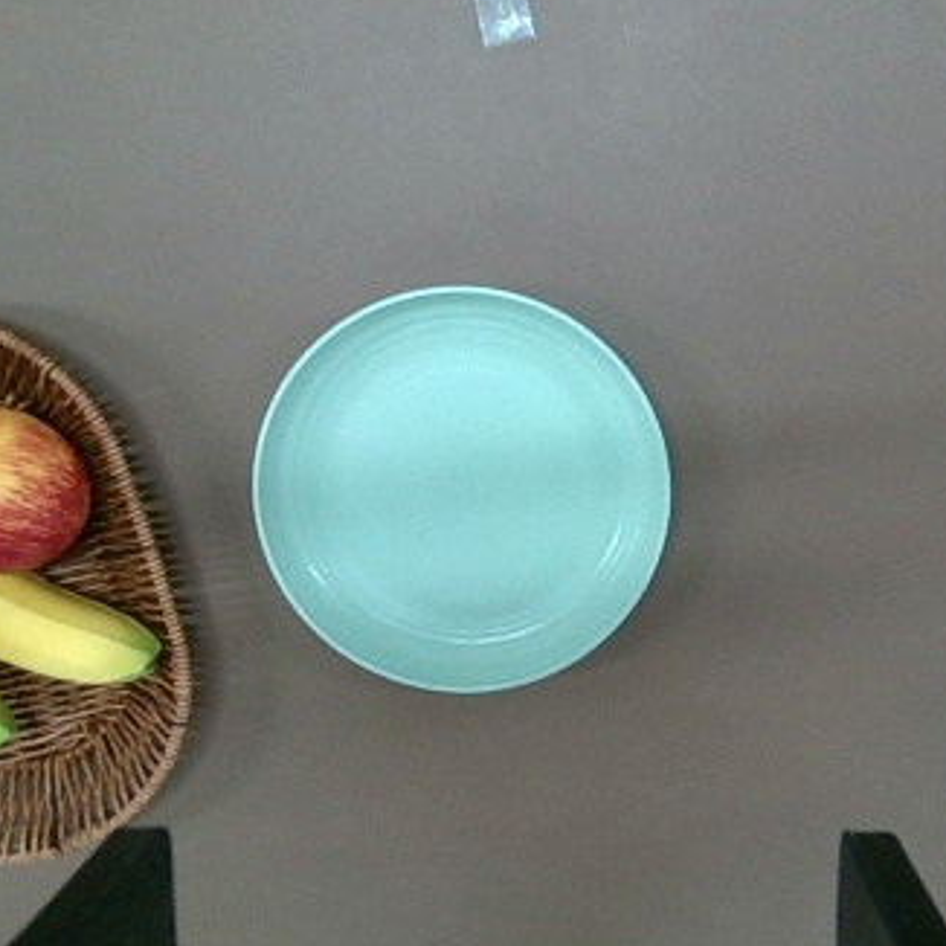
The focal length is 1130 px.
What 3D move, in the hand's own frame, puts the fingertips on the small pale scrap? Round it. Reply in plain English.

The gripper-frame move from the fingertips to the small pale scrap is 0.03m to the left, 0.22m up and 0.37m forward.

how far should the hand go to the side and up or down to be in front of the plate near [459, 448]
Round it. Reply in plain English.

Centering the claw on the plate near [459, 448] means moving it 0.05m to the left and 0.02m up.

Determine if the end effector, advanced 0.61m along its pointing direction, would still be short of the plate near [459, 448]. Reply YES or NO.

NO

